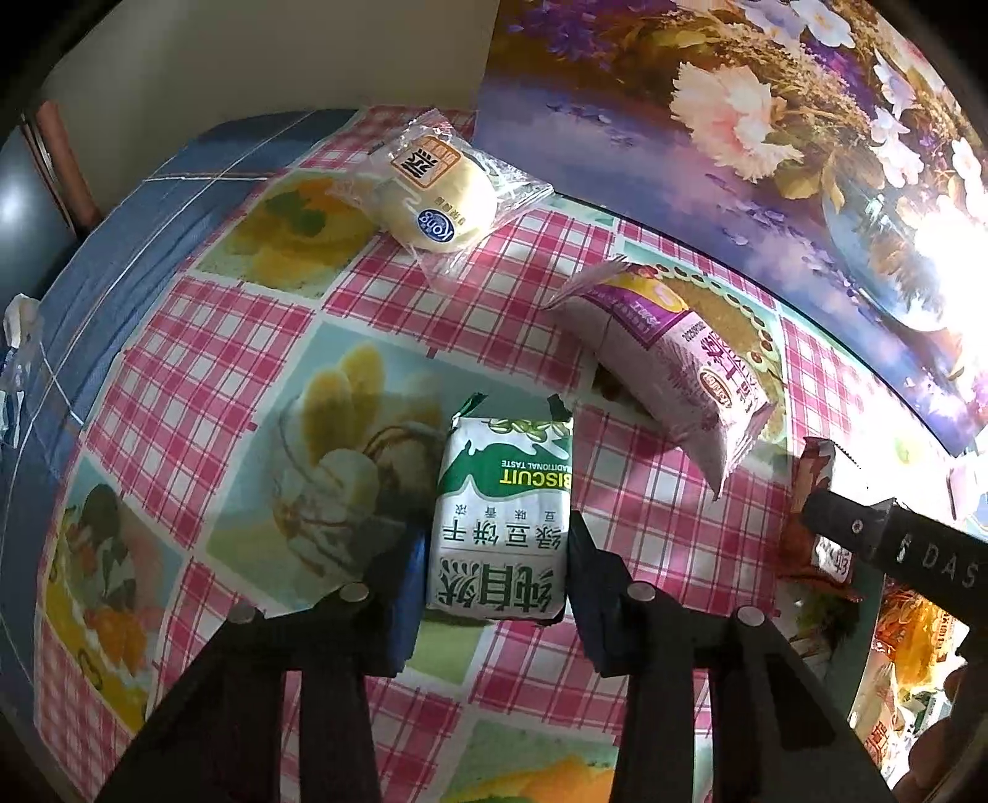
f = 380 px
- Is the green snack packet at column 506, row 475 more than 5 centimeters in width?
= No
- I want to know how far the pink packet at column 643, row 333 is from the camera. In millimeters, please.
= 128
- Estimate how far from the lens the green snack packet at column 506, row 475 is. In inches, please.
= 4.4
